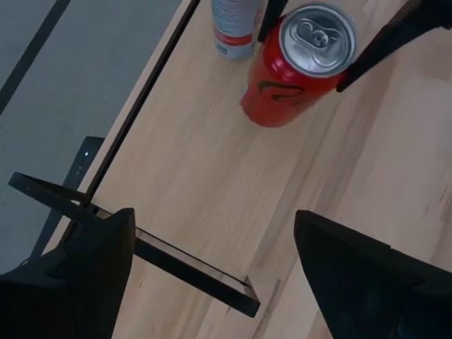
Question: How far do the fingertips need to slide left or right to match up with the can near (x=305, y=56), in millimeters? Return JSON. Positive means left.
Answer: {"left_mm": -64}

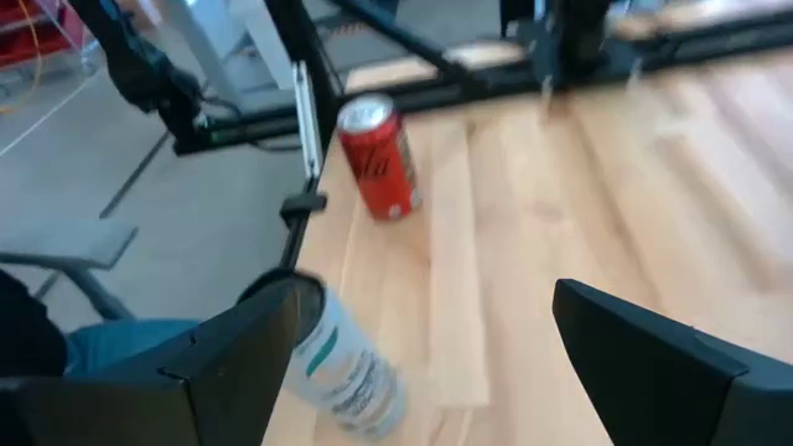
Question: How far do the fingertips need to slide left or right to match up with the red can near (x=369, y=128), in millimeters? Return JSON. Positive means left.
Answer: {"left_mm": 32}

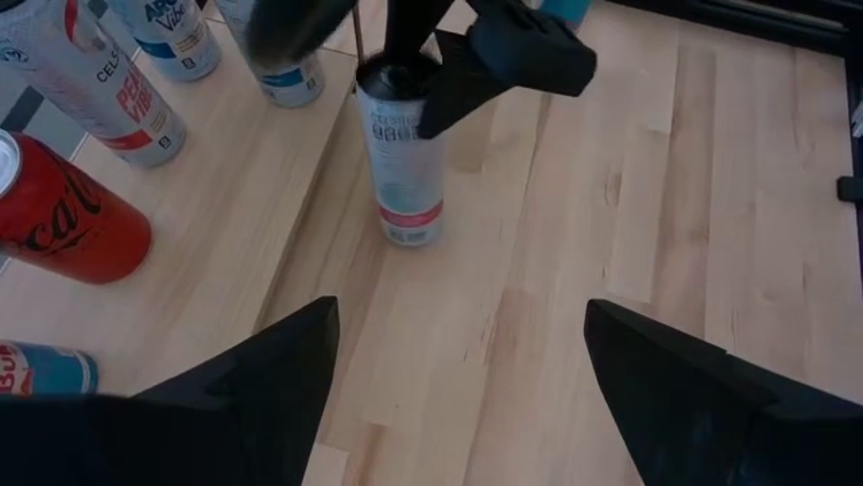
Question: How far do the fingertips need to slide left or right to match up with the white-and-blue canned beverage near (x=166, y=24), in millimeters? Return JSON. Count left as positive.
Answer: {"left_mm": 217}

